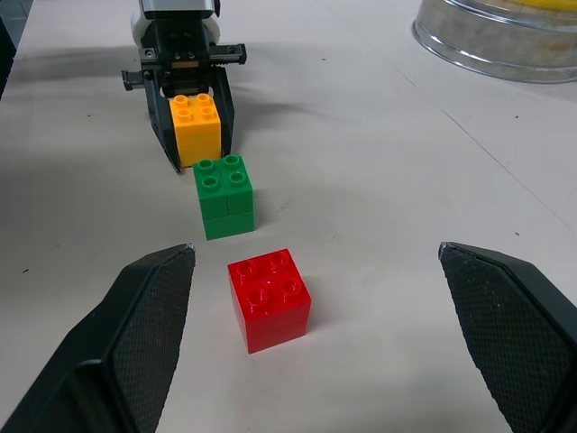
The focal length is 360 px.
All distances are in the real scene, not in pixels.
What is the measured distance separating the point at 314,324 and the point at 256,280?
0.138 feet

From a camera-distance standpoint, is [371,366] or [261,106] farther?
[261,106]

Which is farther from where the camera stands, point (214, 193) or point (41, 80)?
point (41, 80)

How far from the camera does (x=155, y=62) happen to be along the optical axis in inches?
9.76

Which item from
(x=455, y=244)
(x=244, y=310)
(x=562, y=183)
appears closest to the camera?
(x=455, y=244)

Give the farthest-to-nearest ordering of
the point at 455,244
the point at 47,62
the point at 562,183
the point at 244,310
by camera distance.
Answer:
the point at 47,62, the point at 562,183, the point at 244,310, the point at 455,244

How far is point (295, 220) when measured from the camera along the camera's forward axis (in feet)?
0.731

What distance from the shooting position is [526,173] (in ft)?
0.888

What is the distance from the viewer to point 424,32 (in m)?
0.420

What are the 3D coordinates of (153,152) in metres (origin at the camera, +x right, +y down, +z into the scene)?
(-0.094, -0.047, 0.258)

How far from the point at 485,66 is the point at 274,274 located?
1.211 ft

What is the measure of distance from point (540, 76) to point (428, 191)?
260 millimetres

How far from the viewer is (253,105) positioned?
0.308m

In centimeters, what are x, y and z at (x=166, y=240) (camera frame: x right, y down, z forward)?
(-6.8, 1.4, 20.7)

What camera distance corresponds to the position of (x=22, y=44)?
36.0 centimetres

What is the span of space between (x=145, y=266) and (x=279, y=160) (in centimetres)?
19.1

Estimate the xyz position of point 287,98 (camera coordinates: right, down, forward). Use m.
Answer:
(0.004, -0.105, 0.318)

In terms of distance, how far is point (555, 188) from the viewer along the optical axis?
26.1cm

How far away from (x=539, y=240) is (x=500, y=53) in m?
0.247

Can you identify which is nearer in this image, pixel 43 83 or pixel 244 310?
pixel 244 310

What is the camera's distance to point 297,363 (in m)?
0.164

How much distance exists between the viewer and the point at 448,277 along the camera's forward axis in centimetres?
9.7

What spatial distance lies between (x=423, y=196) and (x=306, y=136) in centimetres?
9.9
